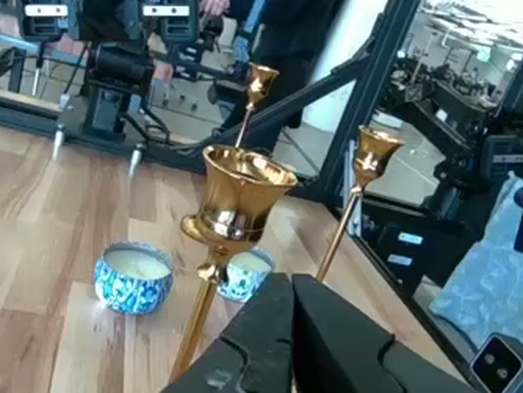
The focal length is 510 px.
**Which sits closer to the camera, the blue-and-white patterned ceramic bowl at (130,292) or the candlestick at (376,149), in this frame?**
the candlestick

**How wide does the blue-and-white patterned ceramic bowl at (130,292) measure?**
5.9 centimetres

